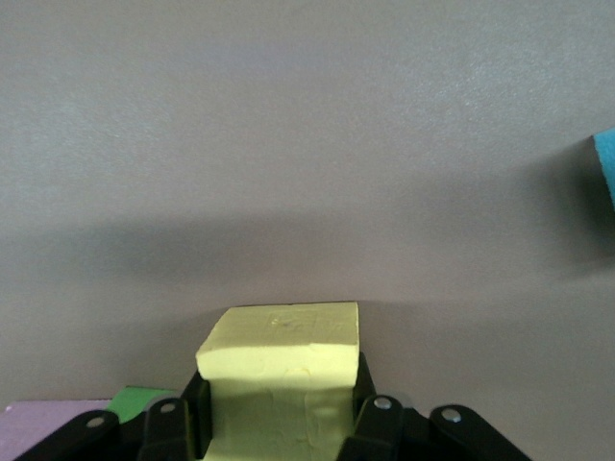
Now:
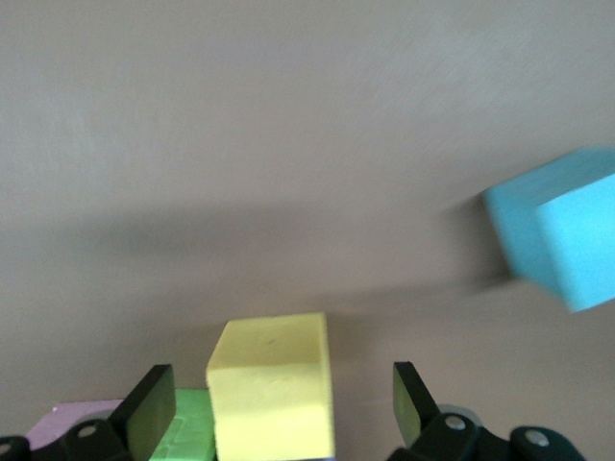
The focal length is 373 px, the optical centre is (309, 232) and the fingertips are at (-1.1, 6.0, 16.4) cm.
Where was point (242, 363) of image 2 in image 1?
[246, 344]
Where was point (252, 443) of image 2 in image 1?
out of view
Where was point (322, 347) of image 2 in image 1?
[356, 331]
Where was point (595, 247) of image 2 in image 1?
out of view
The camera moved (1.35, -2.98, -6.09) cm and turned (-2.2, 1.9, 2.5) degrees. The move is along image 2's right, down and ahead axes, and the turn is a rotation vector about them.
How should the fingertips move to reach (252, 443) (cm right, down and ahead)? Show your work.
Match in image 1: out of view, so can't triangulate
Depth ≈ 19.0 cm
Right of the camera ≈ -3.0 cm
Down from the camera ≈ 10.9 cm
From the fingertips = (right, down, depth) - fingertips = (-3.0, 10.9, 19.0) - (-1.1, 6.0, 16.4) = (-1.9, 4.9, 2.6) cm
Between the fingers? no
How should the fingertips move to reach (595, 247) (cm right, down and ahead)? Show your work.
Match in image 1: out of view, so can't triangulate
Depth ≈ 17.7 cm
Right of the camera = (x - centre x) * depth / focal length = (595 - 309) * 17.7 / 373 = 13.6 cm
Down from the camera = (y - centre y) * depth / focal length = (247 - 232) * 17.7 / 373 = 0.7 cm
From the fingertips = (right, down, depth) - fingertips = (13.6, 0.7, 17.7) - (-1.1, 6.0, 16.4) = (14.7, -5.3, 1.3) cm
Between the fingers? no
